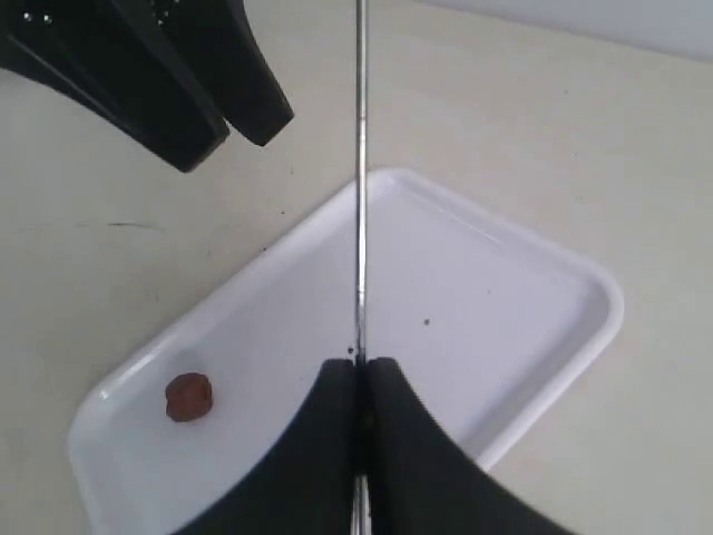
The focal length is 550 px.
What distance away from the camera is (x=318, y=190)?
39.8 centimetres

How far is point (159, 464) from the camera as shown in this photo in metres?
0.28

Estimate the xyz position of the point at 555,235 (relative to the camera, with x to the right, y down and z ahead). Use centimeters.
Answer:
(11.0, -0.6, 30.3)

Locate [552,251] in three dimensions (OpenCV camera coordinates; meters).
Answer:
(0.103, 0.003, 0.289)

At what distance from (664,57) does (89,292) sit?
0.43 m

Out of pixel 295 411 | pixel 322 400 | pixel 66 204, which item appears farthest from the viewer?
pixel 66 204

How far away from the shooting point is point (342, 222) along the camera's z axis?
1.190ft

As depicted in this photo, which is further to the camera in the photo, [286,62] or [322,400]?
[286,62]

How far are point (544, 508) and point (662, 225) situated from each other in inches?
6.17

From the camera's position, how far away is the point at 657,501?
0.21 metres

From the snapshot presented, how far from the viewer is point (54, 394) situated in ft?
1.14

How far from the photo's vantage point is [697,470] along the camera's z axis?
20.8 centimetres

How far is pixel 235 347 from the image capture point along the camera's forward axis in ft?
1.05

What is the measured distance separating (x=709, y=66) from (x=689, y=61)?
0.51 inches

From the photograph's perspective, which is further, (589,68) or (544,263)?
(589,68)

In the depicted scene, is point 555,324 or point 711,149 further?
point 711,149

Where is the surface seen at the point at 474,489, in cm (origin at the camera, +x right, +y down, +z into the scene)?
(1.5, 3.1, 7.0)

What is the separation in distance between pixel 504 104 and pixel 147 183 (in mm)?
305

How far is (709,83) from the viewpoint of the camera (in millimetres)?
342

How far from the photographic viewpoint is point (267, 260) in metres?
0.35

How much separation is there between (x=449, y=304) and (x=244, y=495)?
232mm

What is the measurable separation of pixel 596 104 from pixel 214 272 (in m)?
0.28

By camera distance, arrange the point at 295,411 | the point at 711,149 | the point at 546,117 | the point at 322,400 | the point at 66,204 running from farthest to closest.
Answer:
the point at 66,204, the point at 546,117, the point at 711,149, the point at 295,411, the point at 322,400
